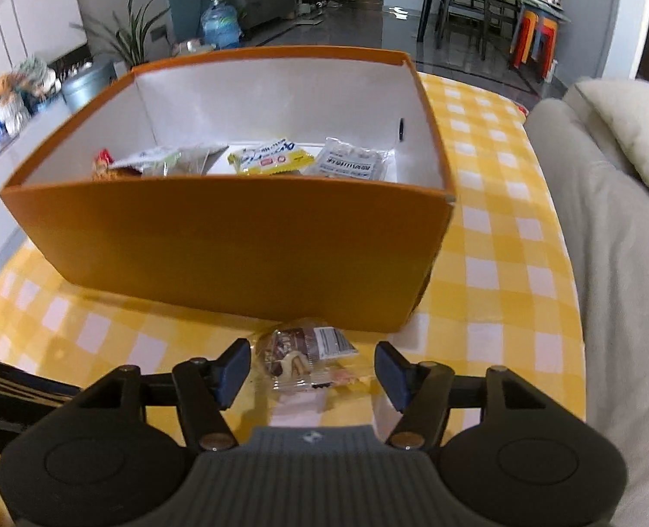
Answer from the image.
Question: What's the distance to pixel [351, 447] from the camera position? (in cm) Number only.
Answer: 5.3

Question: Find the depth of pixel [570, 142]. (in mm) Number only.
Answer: 482

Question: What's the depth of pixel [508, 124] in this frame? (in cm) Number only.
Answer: 40.3

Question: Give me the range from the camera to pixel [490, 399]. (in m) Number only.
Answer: 0.069

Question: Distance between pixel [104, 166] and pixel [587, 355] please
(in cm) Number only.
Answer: 60.0

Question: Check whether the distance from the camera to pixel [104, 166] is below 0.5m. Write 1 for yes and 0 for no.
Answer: 1

